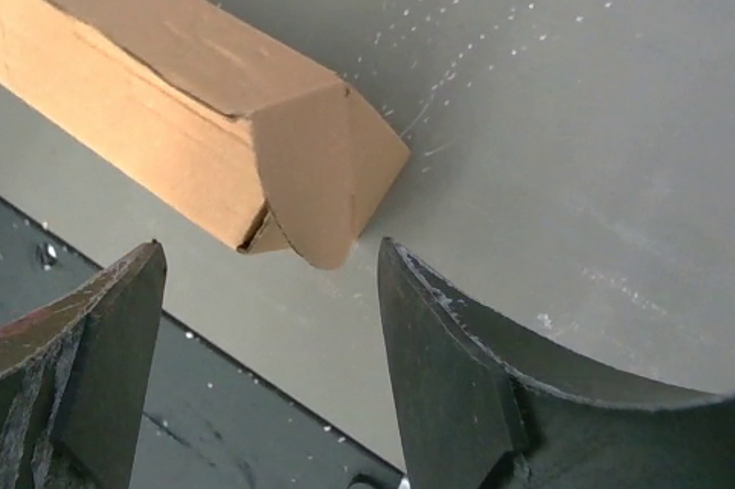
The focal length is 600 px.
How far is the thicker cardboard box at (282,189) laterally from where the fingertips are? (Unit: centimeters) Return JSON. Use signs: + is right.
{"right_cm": 0.3}

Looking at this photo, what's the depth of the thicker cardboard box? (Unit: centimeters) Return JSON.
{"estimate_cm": 13.9}

